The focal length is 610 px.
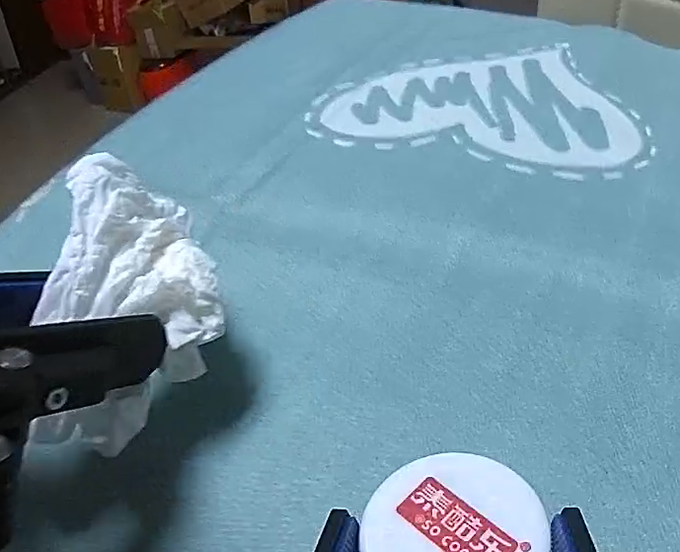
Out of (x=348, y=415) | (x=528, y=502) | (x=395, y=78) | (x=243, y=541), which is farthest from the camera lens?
(x=395, y=78)

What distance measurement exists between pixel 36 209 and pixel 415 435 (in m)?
0.239

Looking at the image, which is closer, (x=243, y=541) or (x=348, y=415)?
(x=243, y=541)

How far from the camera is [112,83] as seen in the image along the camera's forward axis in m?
2.303

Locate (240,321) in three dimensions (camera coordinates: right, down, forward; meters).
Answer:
(-0.033, 0.014, 0.201)

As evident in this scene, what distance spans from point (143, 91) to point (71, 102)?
62.3 cm

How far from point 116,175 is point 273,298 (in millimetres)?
71

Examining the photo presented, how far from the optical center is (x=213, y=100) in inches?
13.56

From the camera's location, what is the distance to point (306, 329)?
19.3 cm

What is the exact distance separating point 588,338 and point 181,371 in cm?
11.8

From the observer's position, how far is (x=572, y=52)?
338 millimetres

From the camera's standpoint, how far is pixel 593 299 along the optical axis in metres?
0.184

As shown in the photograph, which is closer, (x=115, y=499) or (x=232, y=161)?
(x=115, y=499)

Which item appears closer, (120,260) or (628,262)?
(120,260)

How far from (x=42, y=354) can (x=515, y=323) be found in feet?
0.438

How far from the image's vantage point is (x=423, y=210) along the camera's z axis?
0.230 metres

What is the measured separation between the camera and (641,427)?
0.147 meters

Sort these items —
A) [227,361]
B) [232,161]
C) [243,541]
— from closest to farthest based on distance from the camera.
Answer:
[243,541] → [227,361] → [232,161]

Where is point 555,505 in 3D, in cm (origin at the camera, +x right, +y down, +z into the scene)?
(5.2, 5.6, 13.5)

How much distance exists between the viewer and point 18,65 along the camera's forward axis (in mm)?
3171

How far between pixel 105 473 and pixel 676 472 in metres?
0.161

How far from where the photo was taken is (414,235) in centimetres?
22.0

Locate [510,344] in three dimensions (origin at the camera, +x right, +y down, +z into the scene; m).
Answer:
(0.051, 0.020, 0.176)
